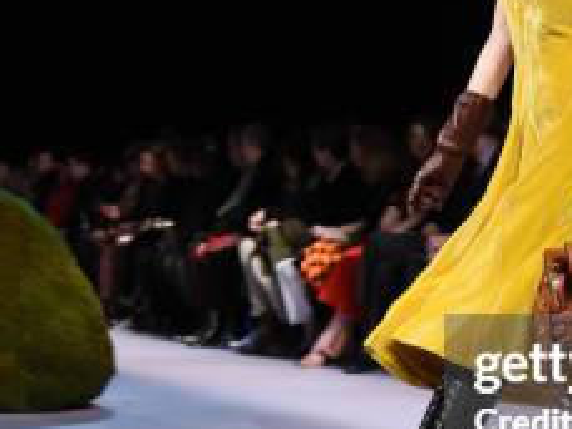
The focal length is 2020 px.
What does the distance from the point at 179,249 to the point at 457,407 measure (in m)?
8.04

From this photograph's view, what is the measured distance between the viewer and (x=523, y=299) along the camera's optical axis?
3162 mm

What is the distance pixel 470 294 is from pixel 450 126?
0.35m

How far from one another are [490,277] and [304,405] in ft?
12.7

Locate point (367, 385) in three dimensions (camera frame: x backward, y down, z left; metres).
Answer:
(-8.00, 0.68, -0.32)

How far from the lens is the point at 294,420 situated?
6.49 metres

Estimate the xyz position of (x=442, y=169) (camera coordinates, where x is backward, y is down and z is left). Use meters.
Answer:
(-3.37, -0.08, -0.26)

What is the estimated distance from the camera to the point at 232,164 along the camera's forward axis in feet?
37.2

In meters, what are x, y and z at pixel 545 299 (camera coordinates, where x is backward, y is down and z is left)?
(-3.12, 0.13, -0.40)

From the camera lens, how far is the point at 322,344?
353 inches

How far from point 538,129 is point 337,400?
160 inches

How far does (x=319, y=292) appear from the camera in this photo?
28.8 feet

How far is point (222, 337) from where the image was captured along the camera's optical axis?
10566 millimetres

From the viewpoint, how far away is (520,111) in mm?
3366

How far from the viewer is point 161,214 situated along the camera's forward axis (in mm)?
11883

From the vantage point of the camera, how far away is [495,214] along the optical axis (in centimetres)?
329
